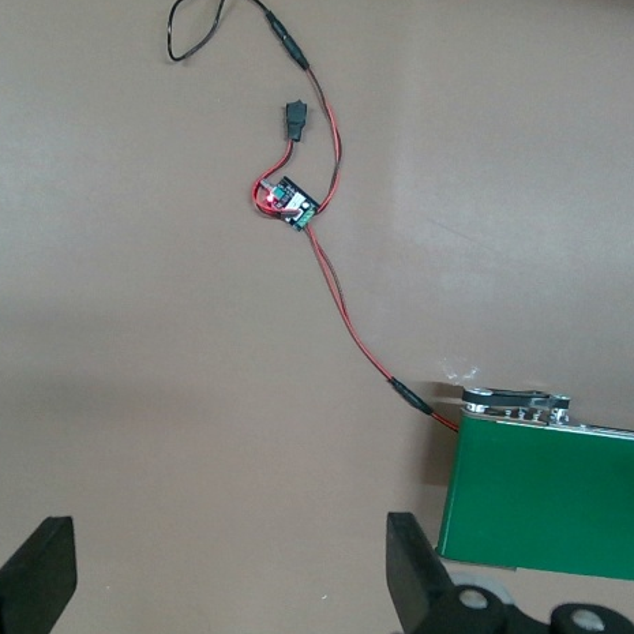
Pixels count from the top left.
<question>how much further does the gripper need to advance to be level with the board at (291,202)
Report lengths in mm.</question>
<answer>399 mm</answer>
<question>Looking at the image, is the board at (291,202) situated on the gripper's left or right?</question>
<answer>Right</answer>
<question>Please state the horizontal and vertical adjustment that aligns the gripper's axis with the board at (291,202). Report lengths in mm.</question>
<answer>34 mm to the right / 156 mm up</answer>
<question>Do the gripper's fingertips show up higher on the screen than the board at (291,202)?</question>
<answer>No</answer>
